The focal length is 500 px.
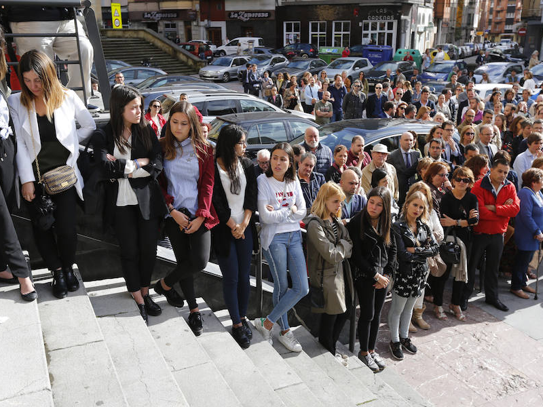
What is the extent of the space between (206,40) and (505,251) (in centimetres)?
4173

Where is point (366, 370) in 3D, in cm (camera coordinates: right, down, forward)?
(95, 166, 501)

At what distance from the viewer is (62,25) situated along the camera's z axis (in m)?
5.52

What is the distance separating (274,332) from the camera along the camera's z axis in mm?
5099

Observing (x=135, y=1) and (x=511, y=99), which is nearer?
(x=511, y=99)

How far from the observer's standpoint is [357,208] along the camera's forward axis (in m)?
5.56

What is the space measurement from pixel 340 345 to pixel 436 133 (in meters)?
4.00

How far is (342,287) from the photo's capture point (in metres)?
4.83

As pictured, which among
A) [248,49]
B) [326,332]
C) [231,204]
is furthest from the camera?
[248,49]

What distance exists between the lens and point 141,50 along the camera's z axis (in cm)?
3050

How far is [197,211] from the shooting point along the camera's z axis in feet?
13.1

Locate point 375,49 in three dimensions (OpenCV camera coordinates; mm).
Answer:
(6909, -10310, 33535)

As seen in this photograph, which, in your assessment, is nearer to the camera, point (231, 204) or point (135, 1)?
point (231, 204)

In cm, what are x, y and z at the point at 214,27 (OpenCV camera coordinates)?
(-515, -1600, 4543)

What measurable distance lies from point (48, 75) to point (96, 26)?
119 inches

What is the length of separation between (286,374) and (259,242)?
1.18 metres

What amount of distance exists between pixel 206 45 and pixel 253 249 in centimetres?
3451

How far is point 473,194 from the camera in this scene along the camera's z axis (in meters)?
6.22

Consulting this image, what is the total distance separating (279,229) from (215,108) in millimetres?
8376

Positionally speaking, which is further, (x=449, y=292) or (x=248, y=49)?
(x=248, y=49)

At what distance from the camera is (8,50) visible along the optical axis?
5632 millimetres

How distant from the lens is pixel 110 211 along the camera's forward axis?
12.6 feet

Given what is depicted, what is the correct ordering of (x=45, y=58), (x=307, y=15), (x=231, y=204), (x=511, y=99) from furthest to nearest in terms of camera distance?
(x=307, y=15), (x=511, y=99), (x=231, y=204), (x=45, y=58)
